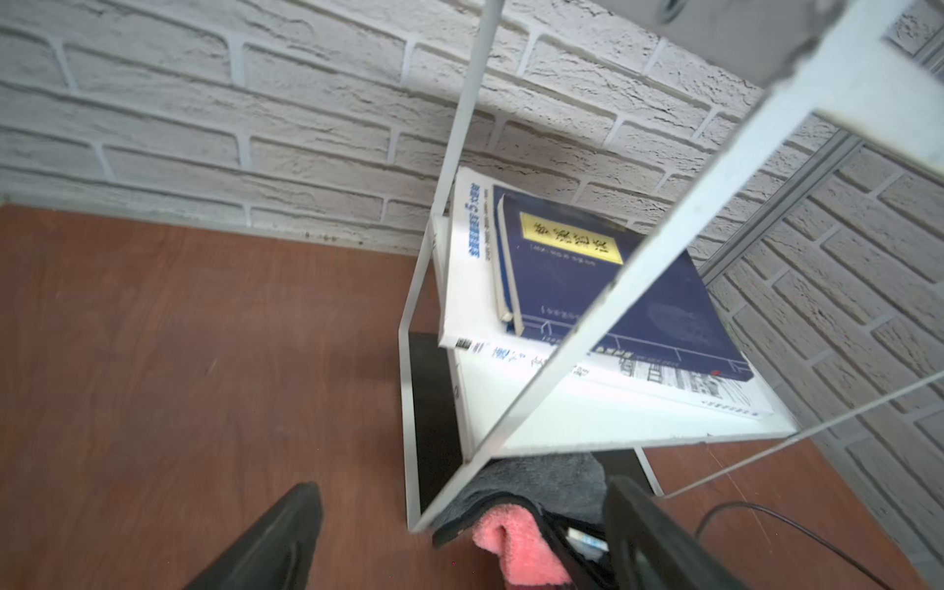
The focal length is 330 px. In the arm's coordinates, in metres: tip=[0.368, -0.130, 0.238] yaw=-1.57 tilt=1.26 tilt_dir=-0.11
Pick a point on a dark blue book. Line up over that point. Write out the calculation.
Dark blue book: at (556, 286)
Spot straight below the gripper: (364, 588)
Error right in the image ≈ 0.078 m
Error up in the image ≈ 0.136 m
Image right, in the arm's axes = (cos(yaw), sin(yaw)) = (cos(-1.57), sin(-1.57)) = (0.001, -1.000)
Image up, in the arm's axes = (-sin(yaw), cos(yaw)) = (1.000, 0.001)
Move = error right × image right + error up × image up = 0.078 × (0.001, -1.000) + 0.136 × (1.000, 0.001) = (0.136, -0.078) m
New position = tip + move = (0.368, -0.130) + (0.136, -0.078) = (0.504, -0.208) m
Length of the move = √(0.136² + (-0.078)²) = 0.157 m
Lined up already (within 0.02 m)? 0.157 ≥ 0.02, so no
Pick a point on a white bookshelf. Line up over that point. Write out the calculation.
White bookshelf: at (637, 419)
Spot straight below the gripper: (364, 588)
Error right in the image ≈ 0.139 m
Error up in the image ≈ 0.068 m
Image right, in the arm's axes = (cos(yaw), sin(yaw)) = (cos(-1.57), sin(-1.57)) = (0.001, -1.000)
Image up, in the arm's axes = (-sin(yaw), cos(yaw)) = (1.000, 0.001)
Move = error right × image right + error up × image up = 0.139 × (0.001, -1.000) + 0.068 × (1.000, 0.001) = (0.068, -0.139) m
New position = tip + move = (0.368, -0.130) + (0.068, -0.139) = (0.436, -0.269) m
Length of the move = √(0.068² + (-0.139)²) = 0.155 m
Lined up already (within 0.02 m)? 0.155 ≥ 0.02, so no
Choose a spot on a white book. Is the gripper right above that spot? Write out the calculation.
White book: at (470, 286)
Spot straight below the gripper: (364, 588)
Error right in the image ≈ 0.021 m
Error up in the image ≈ 0.135 m
Image right, in the arm's axes = (cos(yaw), sin(yaw)) = (cos(-1.57), sin(-1.57)) = (0.001, -1.000)
Image up, in the arm's axes = (-sin(yaw), cos(yaw)) = (1.000, 0.001)
Move = error right × image right + error up × image up = 0.021 × (0.001, -1.000) + 0.135 × (1.000, 0.001) = (0.135, -0.021) m
New position = tip + move = (0.368, -0.130) + (0.135, -0.021) = (0.503, -0.151) m
Length of the move = √(0.135² + (-0.021)²) = 0.137 m
Lined up (within 0.02 m)? 0.137 ≥ 0.02, so no
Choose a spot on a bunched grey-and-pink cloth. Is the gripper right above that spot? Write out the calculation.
Bunched grey-and-pink cloth: at (510, 546)
Spot straight below the gripper: (364, 588)
Error right in the image ≈ 0.090 m
Error up in the image ≈ 0.017 m
Image right, in the arm's axes = (cos(yaw), sin(yaw)) = (cos(-1.57), sin(-1.57)) = (0.001, -1.000)
Image up, in the arm's axes = (-sin(yaw), cos(yaw)) = (1.000, 0.001)
Move = error right × image right + error up × image up = 0.090 × (0.001, -1.000) + 0.017 × (1.000, 0.001) = (0.017, -0.090) m
New position = tip + move = (0.368, -0.130) + (0.017, -0.090) = (0.385, -0.220) m
Length of the move = √(0.017² + (-0.090)²) = 0.092 m
Lined up (within 0.02 m)? 0.092 ≥ 0.02, so no
